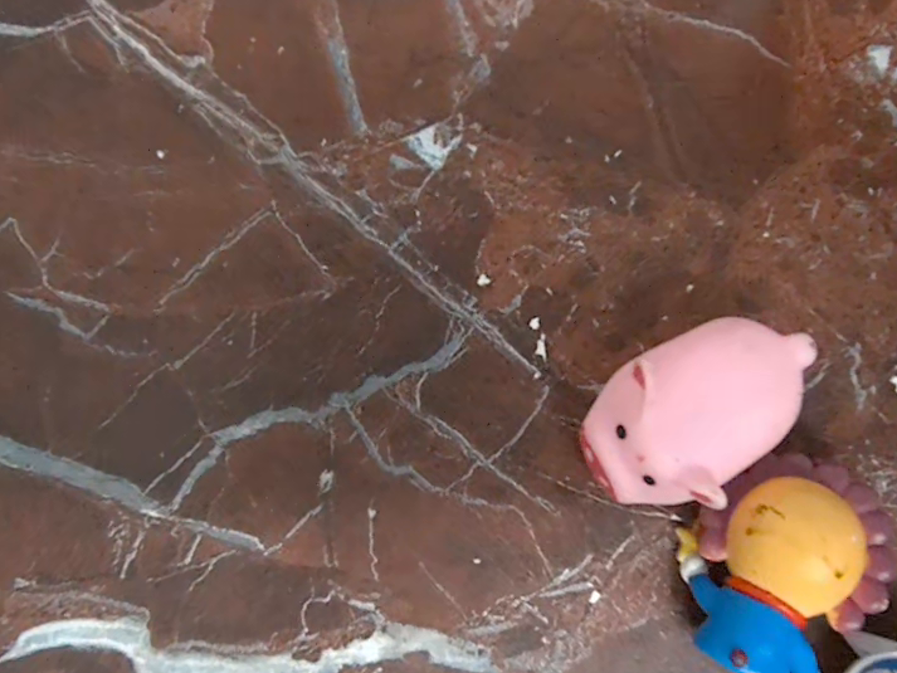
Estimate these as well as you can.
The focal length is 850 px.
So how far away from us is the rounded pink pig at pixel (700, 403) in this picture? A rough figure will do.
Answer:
18 centimetres
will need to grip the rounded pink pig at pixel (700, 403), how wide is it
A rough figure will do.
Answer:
3 centimetres
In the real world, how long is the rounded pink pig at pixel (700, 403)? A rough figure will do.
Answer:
5 centimetres
